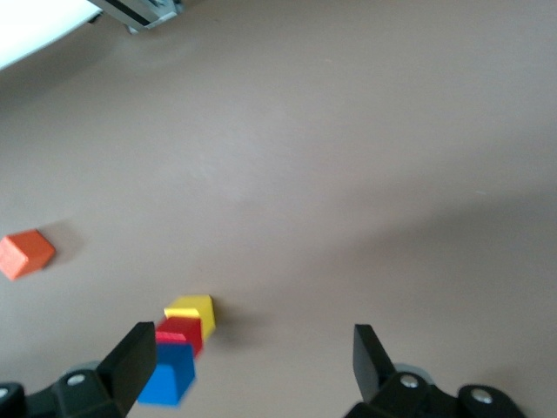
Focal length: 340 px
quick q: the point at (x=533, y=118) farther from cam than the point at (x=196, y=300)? No
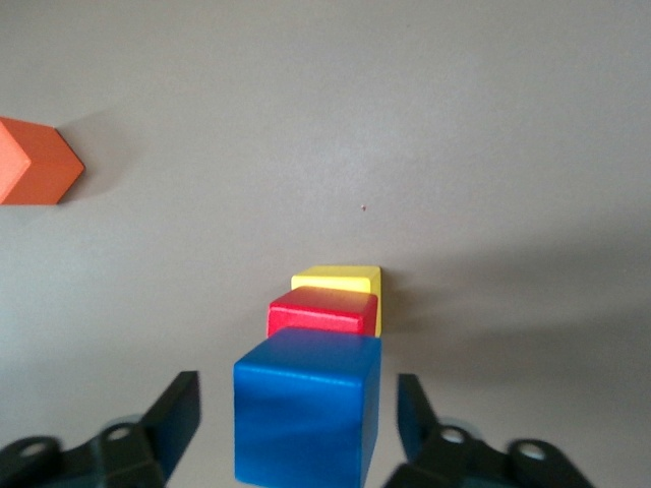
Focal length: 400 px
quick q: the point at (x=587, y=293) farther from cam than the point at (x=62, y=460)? Yes
